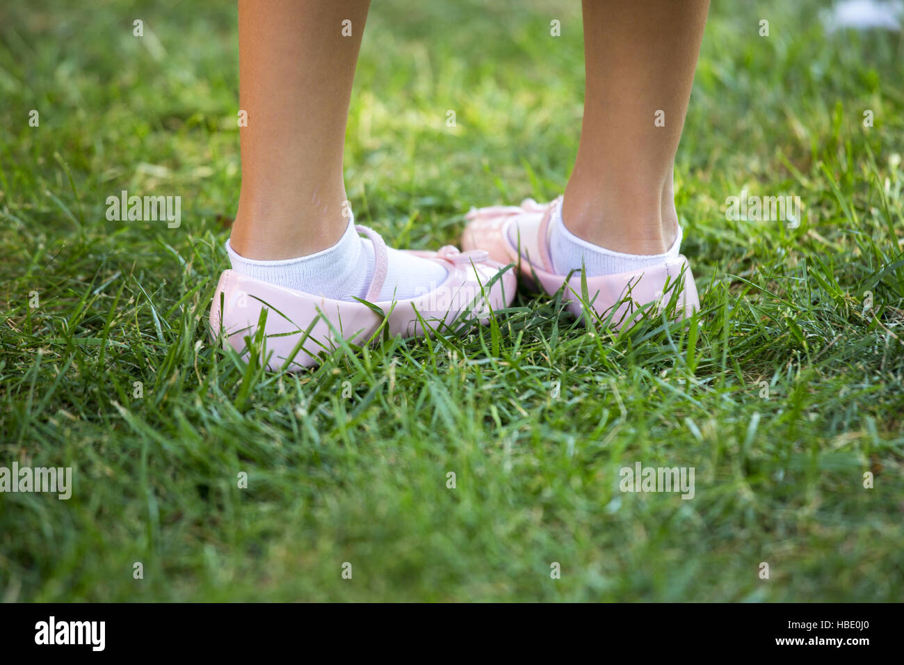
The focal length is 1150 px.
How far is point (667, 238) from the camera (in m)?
0.725
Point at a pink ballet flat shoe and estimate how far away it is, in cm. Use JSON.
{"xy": [353, 321], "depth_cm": 67.8}
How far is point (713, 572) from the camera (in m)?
0.540
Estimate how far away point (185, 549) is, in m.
0.551
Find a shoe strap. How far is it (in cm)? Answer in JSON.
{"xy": [377, 262], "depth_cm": 69.1}
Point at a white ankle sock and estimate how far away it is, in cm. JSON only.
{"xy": [345, 270], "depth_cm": 67.6}
